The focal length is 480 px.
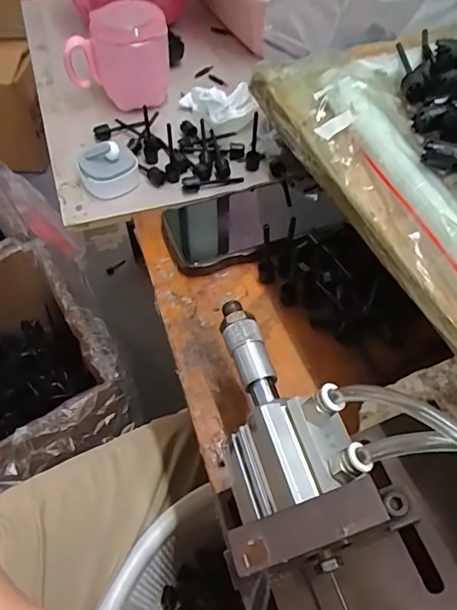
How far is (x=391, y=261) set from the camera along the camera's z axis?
0.843 feet

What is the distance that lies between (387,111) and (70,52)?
368 mm

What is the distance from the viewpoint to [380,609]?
0.810 feet

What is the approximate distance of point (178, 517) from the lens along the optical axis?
0.471 metres

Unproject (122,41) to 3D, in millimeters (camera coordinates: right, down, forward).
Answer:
(-107, -266, 489)

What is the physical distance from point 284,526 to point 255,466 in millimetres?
47

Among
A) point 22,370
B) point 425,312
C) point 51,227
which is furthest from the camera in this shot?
point 51,227

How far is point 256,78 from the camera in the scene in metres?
0.354

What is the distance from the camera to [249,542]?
0.706 ft

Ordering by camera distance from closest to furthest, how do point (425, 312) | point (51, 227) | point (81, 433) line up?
point (425, 312)
point (81, 433)
point (51, 227)

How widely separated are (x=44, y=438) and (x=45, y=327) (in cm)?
35.8

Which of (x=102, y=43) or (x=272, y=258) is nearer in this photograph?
(x=272, y=258)

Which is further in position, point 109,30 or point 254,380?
point 109,30

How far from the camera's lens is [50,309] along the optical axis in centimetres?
90.6

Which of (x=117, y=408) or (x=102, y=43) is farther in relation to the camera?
(x=117, y=408)

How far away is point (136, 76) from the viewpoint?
533 mm

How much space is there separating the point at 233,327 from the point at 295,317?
0.108 meters

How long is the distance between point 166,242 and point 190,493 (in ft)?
0.815

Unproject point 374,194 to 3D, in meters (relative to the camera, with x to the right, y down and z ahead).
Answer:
(0.083, -0.063, 0.276)

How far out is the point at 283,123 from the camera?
331 mm

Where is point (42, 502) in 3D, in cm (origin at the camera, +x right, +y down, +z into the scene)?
(-17.3, 18.4, 45.0)

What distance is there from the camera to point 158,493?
0.483 m
